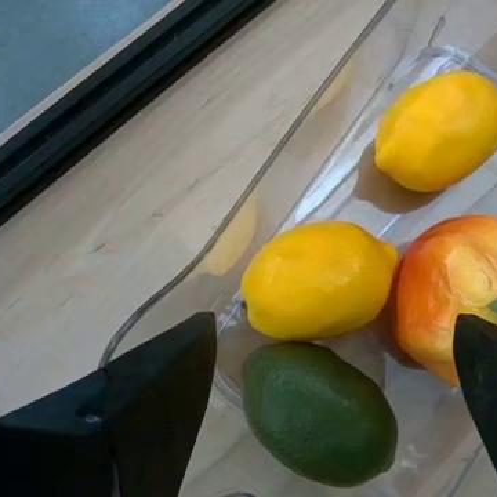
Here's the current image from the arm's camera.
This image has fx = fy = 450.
Is a rightward sweep from the image centre the one that risks meeting the yellow lemon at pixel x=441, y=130?
Yes.
In pixel coordinates where y counts downward from the top row, which of the yellow lemon or the green fruit at pixel x=320, y=421 has the smaller y value?
The yellow lemon.
If something struck the yellow lemon on its right as seen in the photo, would the yellow lemon move toward the middle or the edge of the frame?
The middle.
